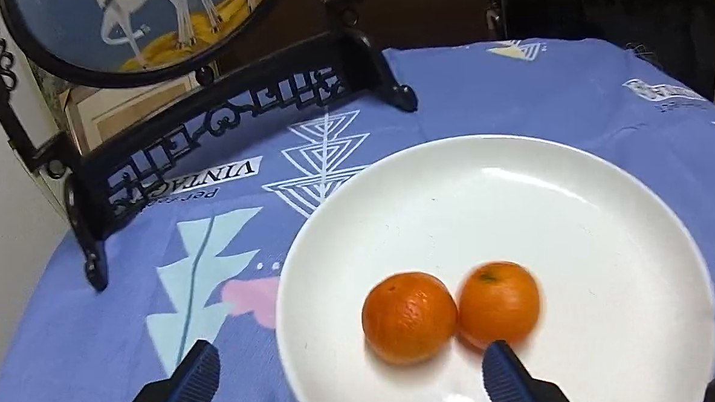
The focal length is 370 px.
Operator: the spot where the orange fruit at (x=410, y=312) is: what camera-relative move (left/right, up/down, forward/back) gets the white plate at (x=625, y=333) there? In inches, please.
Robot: Left 5.1 inches, up 0.8 inches and back 0.1 inches
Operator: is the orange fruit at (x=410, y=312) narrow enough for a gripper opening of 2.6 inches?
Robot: Yes
